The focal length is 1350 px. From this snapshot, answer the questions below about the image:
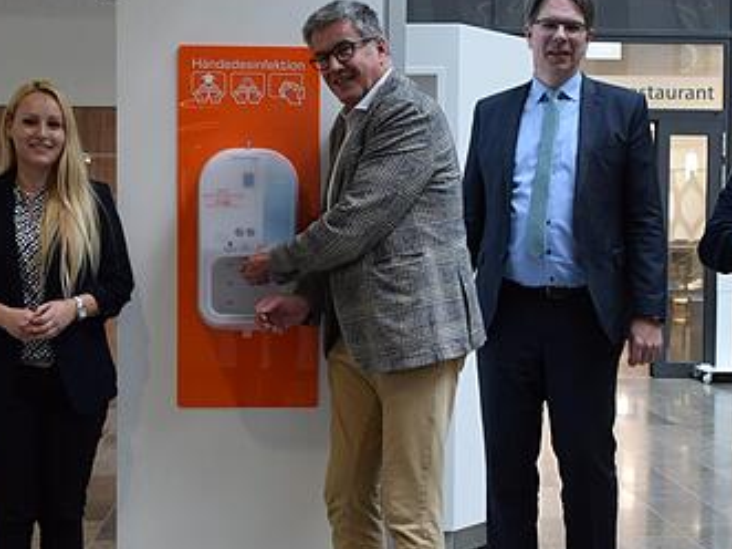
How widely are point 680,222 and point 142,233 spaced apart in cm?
973

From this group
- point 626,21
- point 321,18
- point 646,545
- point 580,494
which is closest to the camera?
point 321,18

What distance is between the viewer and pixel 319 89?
366 centimetres

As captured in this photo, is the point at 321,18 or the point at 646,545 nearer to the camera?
the point at 321,18

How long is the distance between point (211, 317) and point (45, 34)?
9.37 m

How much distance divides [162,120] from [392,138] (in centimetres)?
74

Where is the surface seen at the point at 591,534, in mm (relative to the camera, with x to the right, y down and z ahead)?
(667, 769, 3985)

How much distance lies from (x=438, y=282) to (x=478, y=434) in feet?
6.64

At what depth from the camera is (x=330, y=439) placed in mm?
3685

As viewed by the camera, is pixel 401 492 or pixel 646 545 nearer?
pixel 401 492

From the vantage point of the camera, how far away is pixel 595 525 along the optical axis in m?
3.98

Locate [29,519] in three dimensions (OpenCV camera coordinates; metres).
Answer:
(-0.88, 0.64, 3.54)

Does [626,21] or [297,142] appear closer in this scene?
[297,142]

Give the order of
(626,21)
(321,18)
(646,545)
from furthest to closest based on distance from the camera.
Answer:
(626,21), (646,545), (321,18)

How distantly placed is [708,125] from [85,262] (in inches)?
393

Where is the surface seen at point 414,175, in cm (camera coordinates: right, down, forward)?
(12, -23, 323)

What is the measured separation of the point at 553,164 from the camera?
12.8 feet

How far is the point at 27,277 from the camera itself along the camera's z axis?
3.49 metres

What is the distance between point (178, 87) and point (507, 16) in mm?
9040

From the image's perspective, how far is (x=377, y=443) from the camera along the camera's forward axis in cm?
347

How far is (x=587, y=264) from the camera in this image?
12.5ft

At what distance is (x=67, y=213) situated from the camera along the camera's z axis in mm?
3498

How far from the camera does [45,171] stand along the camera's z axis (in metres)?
3.58
